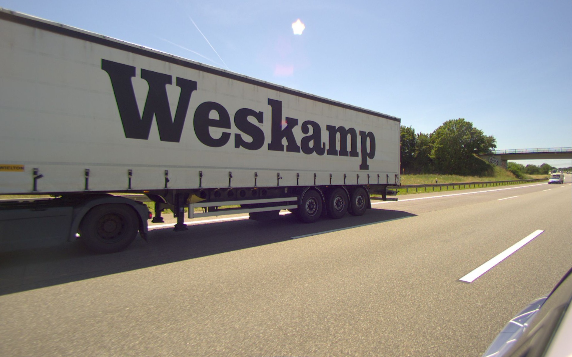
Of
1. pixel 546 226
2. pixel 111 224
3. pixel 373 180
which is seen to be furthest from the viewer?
pixel 373 180

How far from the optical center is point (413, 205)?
15.2 m

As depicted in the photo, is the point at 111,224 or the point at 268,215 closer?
the point at 111,224

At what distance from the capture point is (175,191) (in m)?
6.59

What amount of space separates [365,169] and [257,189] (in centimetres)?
481

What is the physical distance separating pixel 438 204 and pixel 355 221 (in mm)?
8243

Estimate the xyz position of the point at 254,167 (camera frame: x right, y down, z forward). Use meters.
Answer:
(-0.73, -0.20, 7.87)

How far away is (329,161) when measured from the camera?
32.8 ft

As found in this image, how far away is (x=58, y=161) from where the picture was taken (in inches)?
202

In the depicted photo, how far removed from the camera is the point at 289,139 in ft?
28.6

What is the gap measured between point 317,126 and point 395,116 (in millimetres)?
5009

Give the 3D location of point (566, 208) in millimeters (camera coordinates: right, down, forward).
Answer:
(12842, 1451, 13360)

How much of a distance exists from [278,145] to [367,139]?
183 inches

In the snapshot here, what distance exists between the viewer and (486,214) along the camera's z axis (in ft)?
37.7

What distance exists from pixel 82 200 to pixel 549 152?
10322cm

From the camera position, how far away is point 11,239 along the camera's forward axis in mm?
4819

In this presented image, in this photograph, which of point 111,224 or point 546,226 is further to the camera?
point 546,226

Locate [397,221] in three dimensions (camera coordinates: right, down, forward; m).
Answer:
(3.73, 1.45, 9.59)

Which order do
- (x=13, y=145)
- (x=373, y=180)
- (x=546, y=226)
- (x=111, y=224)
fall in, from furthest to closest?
1. (x=373, y=180)
2. (x=546, y=226)
3. (x=111, y=224)
4. (x=13, y=145)

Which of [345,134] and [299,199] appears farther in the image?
[345,134]

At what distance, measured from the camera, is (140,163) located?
236 inches

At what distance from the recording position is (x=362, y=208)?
11.2 meters

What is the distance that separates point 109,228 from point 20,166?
197 centimetres
